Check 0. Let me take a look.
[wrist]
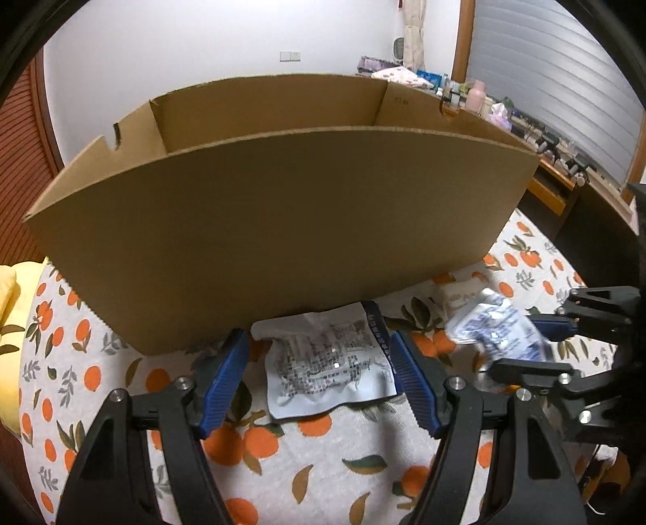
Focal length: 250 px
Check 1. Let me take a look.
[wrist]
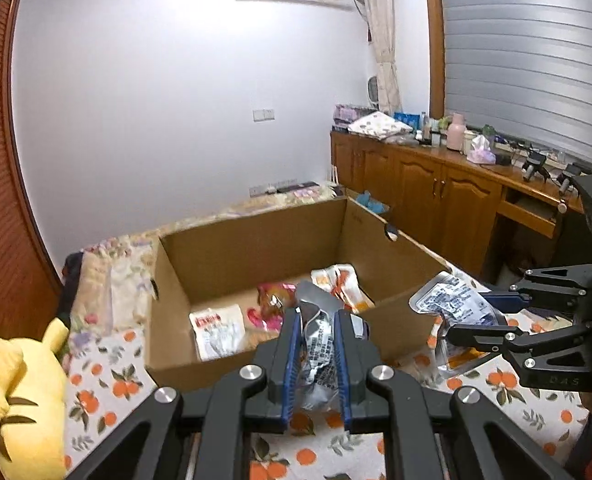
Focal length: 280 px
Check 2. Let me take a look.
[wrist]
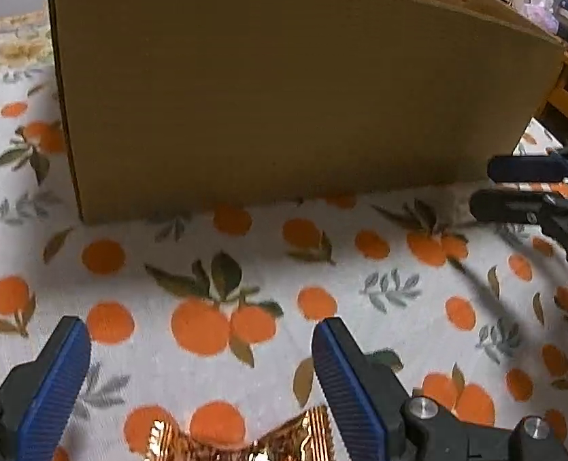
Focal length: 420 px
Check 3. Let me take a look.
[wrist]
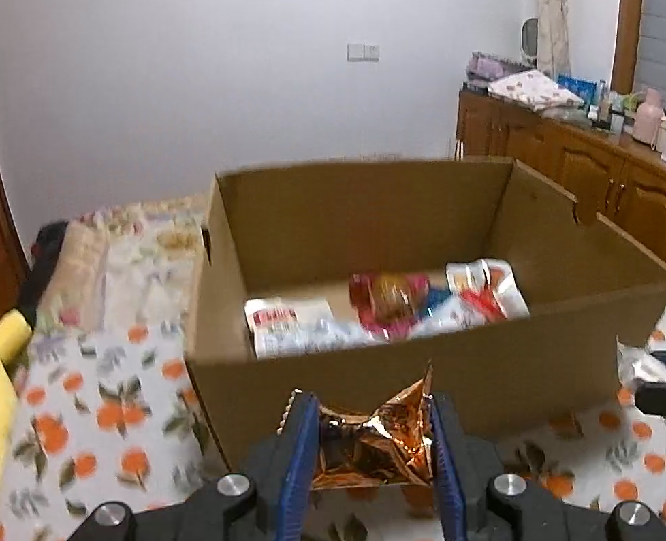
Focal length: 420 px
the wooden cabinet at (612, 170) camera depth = 126.3 cm
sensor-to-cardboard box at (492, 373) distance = 20.4 cm
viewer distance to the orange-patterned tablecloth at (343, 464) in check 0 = 10.1 cm
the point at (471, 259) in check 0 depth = 19.3 cm
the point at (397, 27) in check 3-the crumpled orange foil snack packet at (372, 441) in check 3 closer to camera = The crumpled orange foil snack packet at (372, 441) in check 3
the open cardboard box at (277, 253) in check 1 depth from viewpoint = 44.2 cm
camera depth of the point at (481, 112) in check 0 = 106.8 cm
